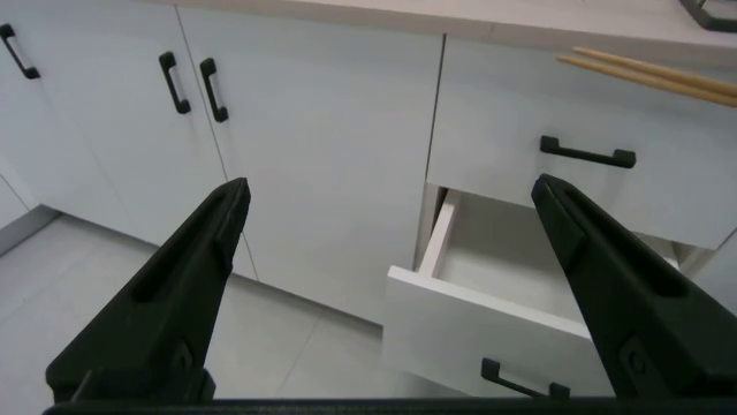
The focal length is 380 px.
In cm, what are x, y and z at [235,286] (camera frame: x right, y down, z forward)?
(-35.9, 19.9, 102.3)

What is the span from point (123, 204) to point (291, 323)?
51.7cm

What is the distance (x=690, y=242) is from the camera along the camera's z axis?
48.3 centimetres

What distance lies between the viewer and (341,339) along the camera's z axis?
0.93 meters

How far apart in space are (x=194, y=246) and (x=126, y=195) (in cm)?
97.6

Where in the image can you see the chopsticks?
[656,70]

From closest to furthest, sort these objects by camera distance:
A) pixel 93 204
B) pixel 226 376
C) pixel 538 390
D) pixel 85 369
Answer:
pixel 85 369
pixel 538 390
pixel 226 376
pixel 93 204

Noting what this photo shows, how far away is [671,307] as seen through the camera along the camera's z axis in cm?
7.6

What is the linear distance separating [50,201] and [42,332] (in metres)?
0.38

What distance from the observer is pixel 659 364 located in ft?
0.24

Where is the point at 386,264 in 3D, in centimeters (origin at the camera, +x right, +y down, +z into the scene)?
(3.6, 9.8, 72.0)

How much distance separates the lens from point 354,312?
2.821 feet

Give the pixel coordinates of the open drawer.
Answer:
[484, 287]

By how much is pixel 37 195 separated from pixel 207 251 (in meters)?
1.35

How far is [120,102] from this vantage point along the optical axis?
0.71m

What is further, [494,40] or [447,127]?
[447,127]

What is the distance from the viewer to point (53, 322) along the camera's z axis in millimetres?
955

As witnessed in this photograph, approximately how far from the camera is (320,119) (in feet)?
1.86

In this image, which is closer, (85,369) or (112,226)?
(85,369)
